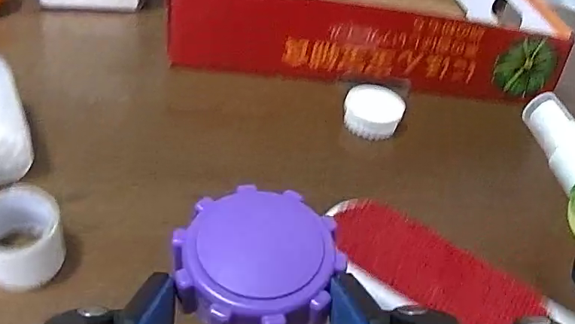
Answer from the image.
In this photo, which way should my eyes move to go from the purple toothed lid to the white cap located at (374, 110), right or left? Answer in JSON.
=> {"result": "right"}
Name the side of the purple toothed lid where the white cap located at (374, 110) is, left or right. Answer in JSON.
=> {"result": "right"}
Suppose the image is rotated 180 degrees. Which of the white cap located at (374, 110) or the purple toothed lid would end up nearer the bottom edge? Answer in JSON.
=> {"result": "the white cap"}
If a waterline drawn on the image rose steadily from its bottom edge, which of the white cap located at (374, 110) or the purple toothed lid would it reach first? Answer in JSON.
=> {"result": "the purple toothed lid"}
